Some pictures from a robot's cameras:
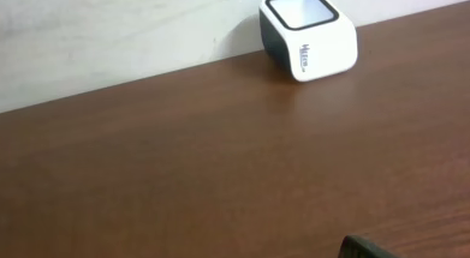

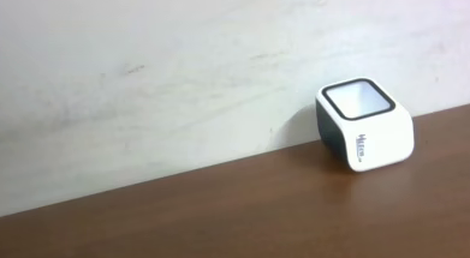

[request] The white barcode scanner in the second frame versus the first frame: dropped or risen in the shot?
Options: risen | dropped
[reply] dropped
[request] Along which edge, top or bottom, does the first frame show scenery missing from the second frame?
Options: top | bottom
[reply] bottom
